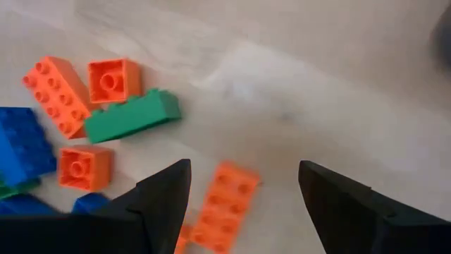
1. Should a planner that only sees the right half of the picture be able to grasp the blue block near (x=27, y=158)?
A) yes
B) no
B)
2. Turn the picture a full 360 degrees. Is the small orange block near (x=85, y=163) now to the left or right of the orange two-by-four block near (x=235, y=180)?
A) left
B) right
A)
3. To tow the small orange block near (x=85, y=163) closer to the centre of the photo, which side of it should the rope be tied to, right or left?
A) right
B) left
A)
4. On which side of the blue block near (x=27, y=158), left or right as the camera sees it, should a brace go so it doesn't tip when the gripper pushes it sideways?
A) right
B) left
B)
